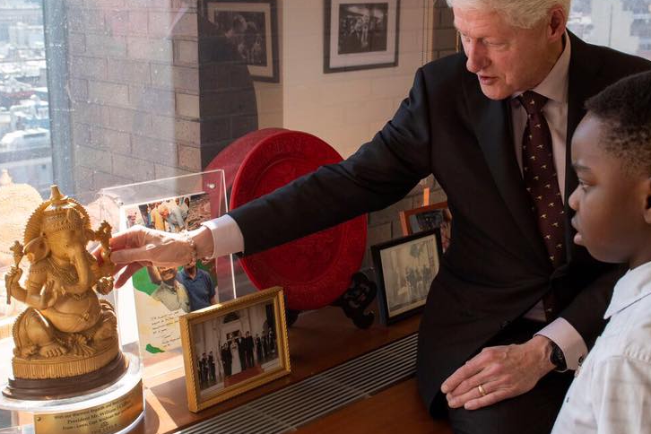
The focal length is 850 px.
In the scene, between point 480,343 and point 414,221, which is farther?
point 414,221

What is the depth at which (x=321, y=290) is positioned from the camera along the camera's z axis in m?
2.15

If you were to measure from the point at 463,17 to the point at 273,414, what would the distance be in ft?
2.91

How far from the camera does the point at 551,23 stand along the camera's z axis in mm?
1703

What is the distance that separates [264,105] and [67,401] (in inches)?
34.3

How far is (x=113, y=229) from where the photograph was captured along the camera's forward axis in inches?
69.9

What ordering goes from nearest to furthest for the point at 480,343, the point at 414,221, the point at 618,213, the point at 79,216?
1. the point at 618,213
2. the point at 79,216
3. the point at 480,343
4. the point at 414,221

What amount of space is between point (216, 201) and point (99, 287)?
44 centimetres

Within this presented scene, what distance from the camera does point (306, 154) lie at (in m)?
2.12

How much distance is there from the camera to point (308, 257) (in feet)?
7.09

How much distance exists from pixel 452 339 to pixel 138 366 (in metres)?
0.66

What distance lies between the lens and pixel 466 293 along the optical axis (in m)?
1.87

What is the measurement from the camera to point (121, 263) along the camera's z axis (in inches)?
64.8

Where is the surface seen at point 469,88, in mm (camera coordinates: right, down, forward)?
(313, -280, 1833)

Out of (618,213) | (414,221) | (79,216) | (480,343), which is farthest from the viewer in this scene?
(414,221)

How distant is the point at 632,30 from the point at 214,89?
7.68 feet

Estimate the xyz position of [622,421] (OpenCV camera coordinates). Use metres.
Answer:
(0.38, 0.26, 1.08)

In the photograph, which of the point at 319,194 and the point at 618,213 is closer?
the point at 618,213

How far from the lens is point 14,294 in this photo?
1.50m

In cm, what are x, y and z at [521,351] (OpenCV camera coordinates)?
(40, 27, 173)

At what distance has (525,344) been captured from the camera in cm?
174

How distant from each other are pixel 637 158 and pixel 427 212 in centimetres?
122
